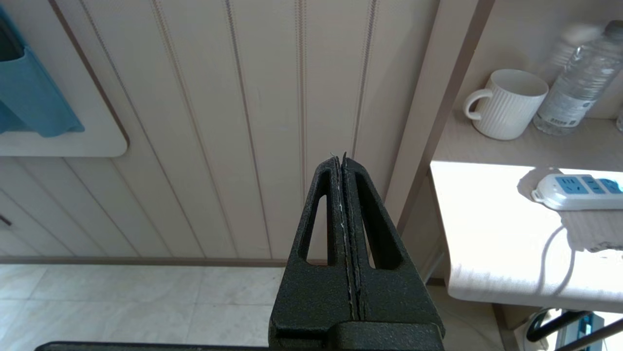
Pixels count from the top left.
Bucketing x into two bins where bin 0 is the left half, which does the white ribbed mug fall in, column 1 or column 0? column 1
To tow the white power strip closer to the centre of the photo, which side of it should the rope be tied to, right or left? left
Trimming the image upward from its lower edge, which of the white power strip or the white ribbed mug is the first to be trimmed off? the white power strip
